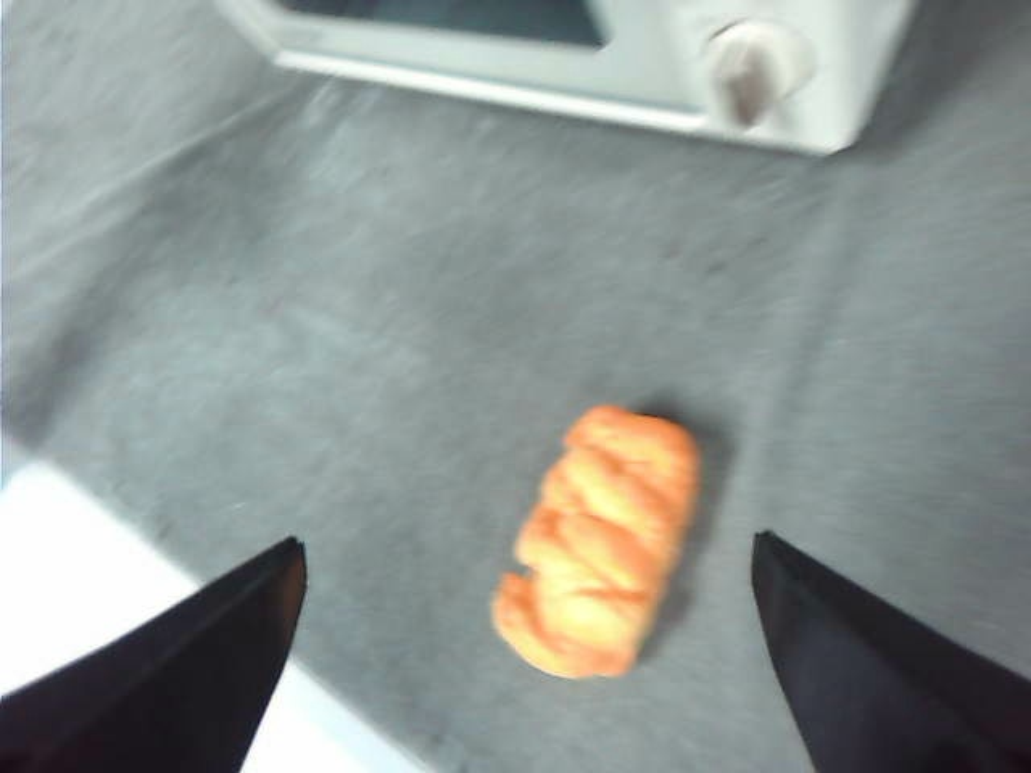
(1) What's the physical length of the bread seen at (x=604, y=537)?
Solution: 10.6 centimetres
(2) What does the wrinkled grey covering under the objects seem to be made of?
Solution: Fabric or cloth
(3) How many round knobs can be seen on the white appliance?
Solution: There is one round knob in view.
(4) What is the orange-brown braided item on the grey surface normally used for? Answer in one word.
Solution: Eating
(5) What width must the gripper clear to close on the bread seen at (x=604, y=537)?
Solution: 6.1 centimetres
